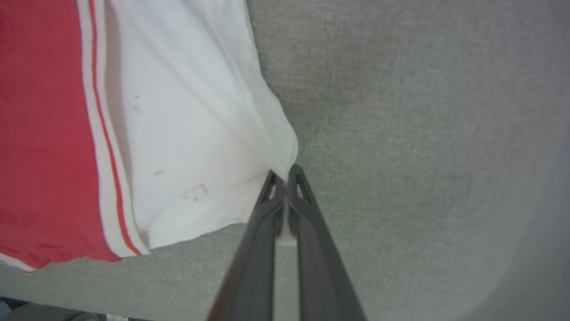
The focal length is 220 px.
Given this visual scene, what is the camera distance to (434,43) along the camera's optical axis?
113 millimetres

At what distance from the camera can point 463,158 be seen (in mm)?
133

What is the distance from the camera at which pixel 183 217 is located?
0.422ft

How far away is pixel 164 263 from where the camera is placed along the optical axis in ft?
0.504

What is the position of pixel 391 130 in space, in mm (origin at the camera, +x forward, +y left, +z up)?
(123, -61, 15)

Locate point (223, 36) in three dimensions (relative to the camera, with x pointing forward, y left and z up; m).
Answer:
(0.099, 0.028, 0.055)

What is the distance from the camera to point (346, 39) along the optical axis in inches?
4.24

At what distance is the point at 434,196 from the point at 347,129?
0.079 meters

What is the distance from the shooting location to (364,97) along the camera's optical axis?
0.379 ft

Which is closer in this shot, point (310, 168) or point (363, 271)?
point (310, 168)

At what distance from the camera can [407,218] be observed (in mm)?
146

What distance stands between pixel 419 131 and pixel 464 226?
0.278 feet

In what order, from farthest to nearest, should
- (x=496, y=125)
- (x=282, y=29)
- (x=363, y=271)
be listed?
(x=363, y=271) → (x=496, y=125) → (x=282, y=29)

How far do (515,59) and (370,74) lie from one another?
0.094m

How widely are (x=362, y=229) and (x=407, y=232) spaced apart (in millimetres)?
33

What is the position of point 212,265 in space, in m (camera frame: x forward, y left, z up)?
(0.154, 0.051, -0.076)

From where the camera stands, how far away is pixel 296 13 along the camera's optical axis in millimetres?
104

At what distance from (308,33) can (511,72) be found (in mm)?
125

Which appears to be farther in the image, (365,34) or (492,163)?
(492,163)

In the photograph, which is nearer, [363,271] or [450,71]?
[450,71]

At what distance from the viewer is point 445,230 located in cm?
15.1

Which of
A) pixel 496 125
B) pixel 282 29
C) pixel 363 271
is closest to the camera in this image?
pixel 282 29

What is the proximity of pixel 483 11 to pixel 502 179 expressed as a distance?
0.105 metres
